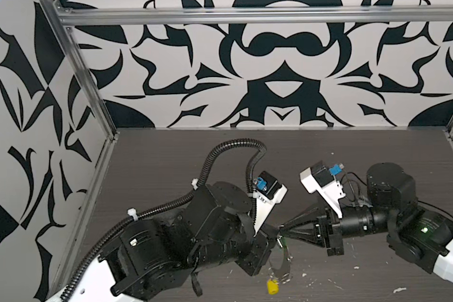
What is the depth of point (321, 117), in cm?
124.3
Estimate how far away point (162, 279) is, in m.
0.411
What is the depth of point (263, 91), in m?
1.160
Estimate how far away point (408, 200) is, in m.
0.545
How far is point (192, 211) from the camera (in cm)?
43.6
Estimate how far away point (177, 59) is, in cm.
107.5
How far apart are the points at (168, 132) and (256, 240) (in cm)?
82.3
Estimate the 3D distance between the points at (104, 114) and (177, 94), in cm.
25.5
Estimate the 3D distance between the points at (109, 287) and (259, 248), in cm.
20.9
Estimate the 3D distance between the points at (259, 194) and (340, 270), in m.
0.499
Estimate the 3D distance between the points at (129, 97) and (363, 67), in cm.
74.6
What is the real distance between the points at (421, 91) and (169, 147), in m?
0.857
